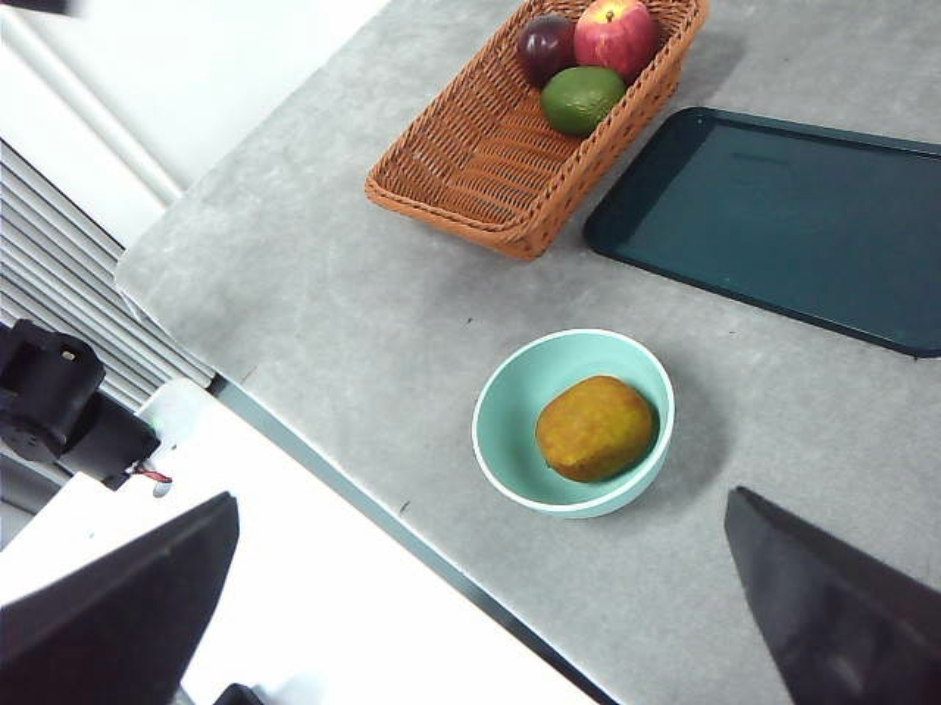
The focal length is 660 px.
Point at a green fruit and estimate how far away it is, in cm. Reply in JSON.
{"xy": [584, 99], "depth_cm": 54.3}
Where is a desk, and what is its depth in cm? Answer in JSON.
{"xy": [369, 325], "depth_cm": 56.9}
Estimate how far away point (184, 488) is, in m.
0.54
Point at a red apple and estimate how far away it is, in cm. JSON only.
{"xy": [616, 33], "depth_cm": 54.6}
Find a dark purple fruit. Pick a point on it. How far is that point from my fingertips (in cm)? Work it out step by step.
Where the fingertips would meet: pixel (487, 509), depth ≈ 12.3 cm
Dark purple fruit: pixel (544, 44), depth ≈ 58.8 cm
Forward = object depth − fingertip depth = 58.8 − 12.3 = 46.5 cm
Right of the fingertips ≈ 5.4 cm
Down from the fingertips ≈ -30.0 cm
Straight-line distance = √(forward² + right² + down²) = √(46.5² + 5.4² + (-30.0)²) = 55.6 cm
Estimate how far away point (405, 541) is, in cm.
45.0
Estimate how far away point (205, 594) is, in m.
0.11
